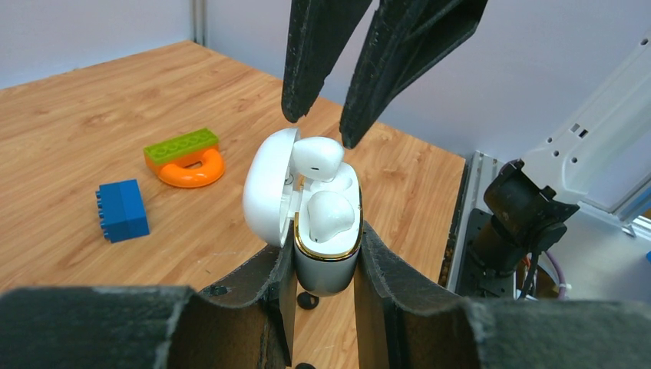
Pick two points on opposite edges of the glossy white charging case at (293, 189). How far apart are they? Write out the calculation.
True size ≈ 4.7 cm
Opposite edges: (258, 150), (355, 258)
Size in pixels = √((355 - 258)² + (258 - 150)²) = 145 px
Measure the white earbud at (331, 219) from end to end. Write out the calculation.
True size ≈ 1.5 cm
Opposite edges: (329, 191), (333, 237)
Size in pixels = √((333 - 329)² + (237 - 191)²) = 46 px
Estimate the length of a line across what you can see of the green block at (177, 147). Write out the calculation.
True size ≈ 9.2 cm
Opposite edges: (149, 157), (215, 135)
Size in pixels = √((215 - 149)² + (157 - 135)²) = 70 px
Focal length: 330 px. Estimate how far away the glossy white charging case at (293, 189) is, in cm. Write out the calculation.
Depth = focal length · true size / size in pixels = 330 · 4.7 / 145 = 10.7 cm
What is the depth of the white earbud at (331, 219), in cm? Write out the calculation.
Depth = focal length · true size / size in pixels = 330 · 1.5 / 46 = 10.8 cm
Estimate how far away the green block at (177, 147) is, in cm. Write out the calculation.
Depth = focal length · true size / size in pixels = 330 · 9.2 / 70 = 43.4 cm
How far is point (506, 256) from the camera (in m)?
0.427
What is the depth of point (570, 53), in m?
0.556
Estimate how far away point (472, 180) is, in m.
0.623
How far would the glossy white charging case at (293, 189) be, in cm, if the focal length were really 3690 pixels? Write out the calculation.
Depth = focal length · true size / size in pixels = 3690 · 4.7 / 145 = 119.6 cm
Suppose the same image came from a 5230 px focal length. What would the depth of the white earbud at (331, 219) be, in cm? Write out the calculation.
Depth = focal length · true size / size in pixels = 5230 · 1.5 / 46 = 170.5 cm
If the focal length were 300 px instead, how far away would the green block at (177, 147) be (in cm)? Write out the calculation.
Depth = focal length · true size / size in pixels = 300 · 9.2 / 70 = 39.4 cm
